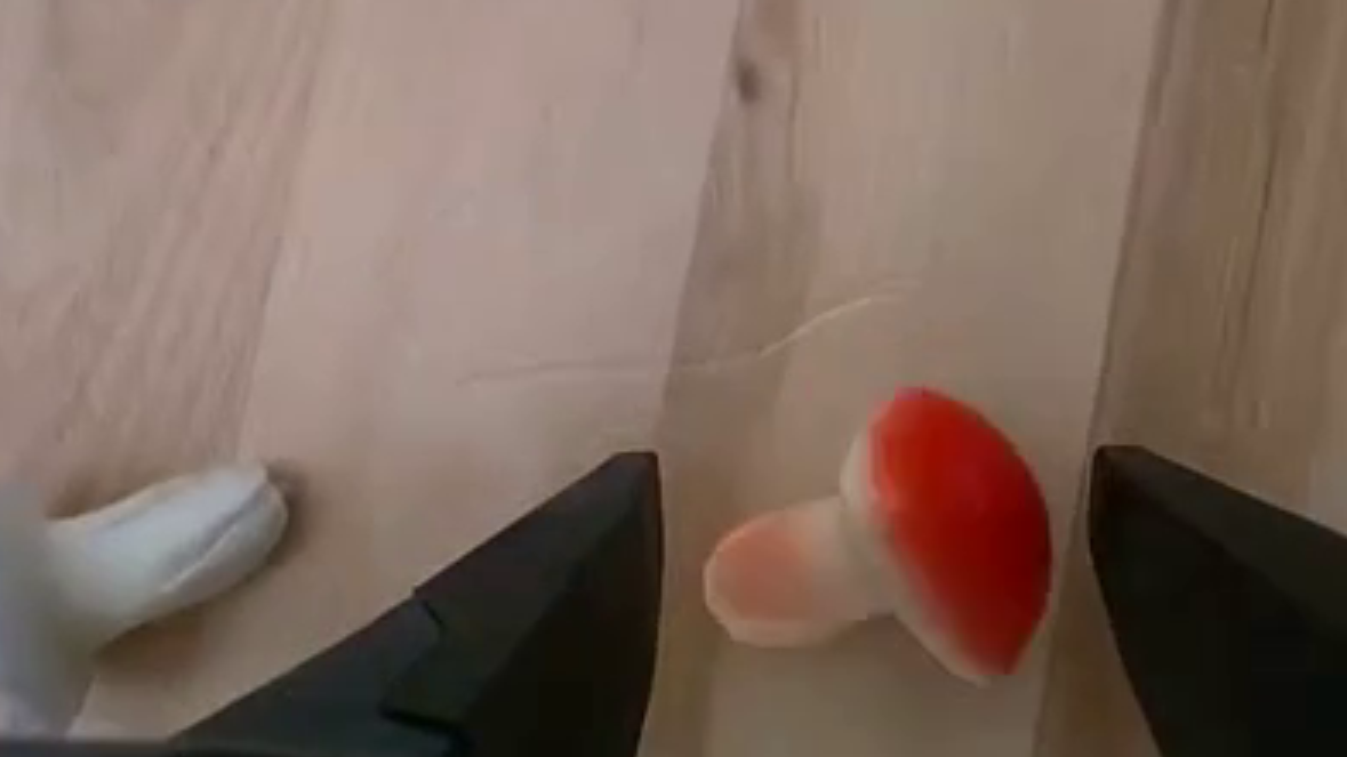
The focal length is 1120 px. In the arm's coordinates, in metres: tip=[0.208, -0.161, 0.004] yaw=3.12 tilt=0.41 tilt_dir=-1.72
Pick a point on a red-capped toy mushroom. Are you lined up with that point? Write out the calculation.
Red-capped toy mushroom: at (903, 539)
Where the gripper would land: (869, 509)
Offset right in the picture ≈ 0.003 m
Offset up in the picture ≈ -0.003 m
Picture right, in the arm's axes = (cos(yaw), sin(yaw)) = (cos(3.12), sin(3.12)) = (-1.000, 0.022)
Picture up, in the arm's axes = (-sin(yaw), cos(yaw)) = (-0.022, -1.000)
Move = offset right × picture right + offset up × picture up = 0.003 × (-1.000, 0.022) + (-0.003) × (-0.022, -1.000) = (-0.003, 0.003) m
New position = tip + move = (0.208, -0.161) + (-0.003, 0.003) = (0.205, -0.158) m
Length of the move = √((-0.003)² + 0.003²) = 0.004 m
Lined up (within 0.02 m)? 0.004 < 0.02, so yes
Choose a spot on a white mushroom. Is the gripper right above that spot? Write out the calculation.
White mushroom: at (49, 587)
Where the gripper would land: (869, 509)
Offset right in the picture ≈ -0.080 m
Offset up in the picture ≈ -0.008 m
Picture right, in the arm's axes = (cos(yaw), sin(yaw)) = (cos(3.12), sin(3.12)) = (-1.000, 0.022)
Picture up, in the arm's axes = (-sin(yaw), cos(yaw)) = (-0.022, -1.000)
Move = offset right × picture right + offset up × picture up = -0.080 × (-1.000, 0.022) + (-0.008) × (-0.022, -1.000) = (0.080, 0.006) m
New position = tip + move = (0.208, -0.161) + (0.080, 0.006) = (0.288, -0.155) m
Length of the move = √(0.080² + 0.006²) = 0.080 m
Lined up (within 0.02 m)? 0.080 ≥ 0.02, so no
